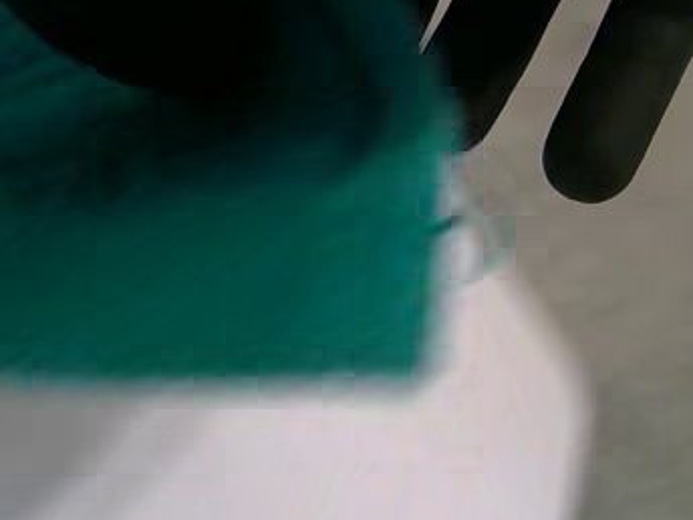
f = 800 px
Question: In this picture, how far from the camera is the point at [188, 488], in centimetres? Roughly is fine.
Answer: About 31 centimetres.

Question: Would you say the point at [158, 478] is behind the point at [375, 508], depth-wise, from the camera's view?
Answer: Nope

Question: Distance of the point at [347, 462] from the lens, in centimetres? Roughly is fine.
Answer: 38 centimetres from the camera.

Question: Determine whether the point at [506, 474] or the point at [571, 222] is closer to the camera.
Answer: Looks like the point at [506, 474].

